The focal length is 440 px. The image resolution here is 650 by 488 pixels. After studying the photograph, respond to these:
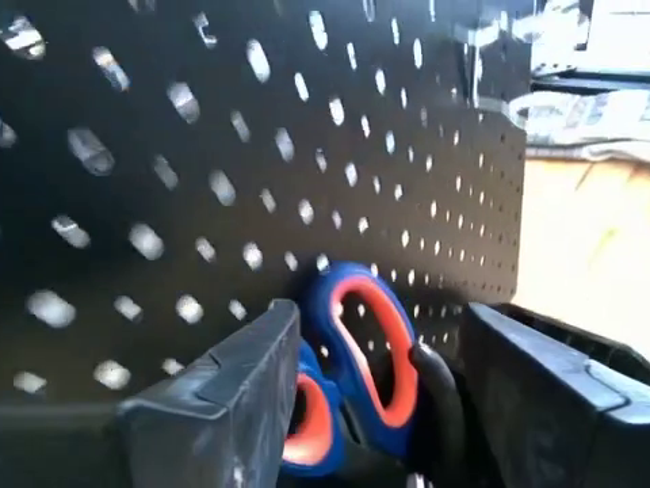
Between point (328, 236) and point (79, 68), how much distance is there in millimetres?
90

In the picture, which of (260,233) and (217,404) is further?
(260,233)

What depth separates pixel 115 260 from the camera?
0.099m

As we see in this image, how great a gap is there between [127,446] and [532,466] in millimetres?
65

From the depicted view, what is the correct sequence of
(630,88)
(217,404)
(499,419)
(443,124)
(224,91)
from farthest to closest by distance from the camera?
1. (630,88)
2. (443,124)
3. (224,91)
4. (499,419)
5. (217,404)

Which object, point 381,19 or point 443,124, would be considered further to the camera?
point 443,124

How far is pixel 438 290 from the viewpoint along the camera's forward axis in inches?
9.19

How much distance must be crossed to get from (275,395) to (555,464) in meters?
0.047

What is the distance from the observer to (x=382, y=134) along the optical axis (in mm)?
163

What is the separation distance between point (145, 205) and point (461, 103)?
15.5cm

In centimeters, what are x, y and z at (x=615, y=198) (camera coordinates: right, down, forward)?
(32.2, -5.0, 47.8)

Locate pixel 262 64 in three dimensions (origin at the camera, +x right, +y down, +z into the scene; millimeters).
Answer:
(-17, -47, 115)

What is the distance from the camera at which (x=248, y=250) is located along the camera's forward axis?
127 millimetres

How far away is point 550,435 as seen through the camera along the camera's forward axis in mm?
66

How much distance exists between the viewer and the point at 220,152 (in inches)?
4.44

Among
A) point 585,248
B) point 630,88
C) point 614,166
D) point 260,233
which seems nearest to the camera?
point 260,233

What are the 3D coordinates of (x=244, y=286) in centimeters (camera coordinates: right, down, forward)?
(-2.4, 1.3, 12.9)

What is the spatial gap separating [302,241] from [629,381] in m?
0.098

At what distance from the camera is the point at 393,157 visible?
0.565ft

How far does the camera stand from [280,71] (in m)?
0.120

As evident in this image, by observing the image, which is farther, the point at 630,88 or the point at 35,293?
the point at 630,88

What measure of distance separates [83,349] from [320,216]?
0.261ft

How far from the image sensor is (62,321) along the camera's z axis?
93mm
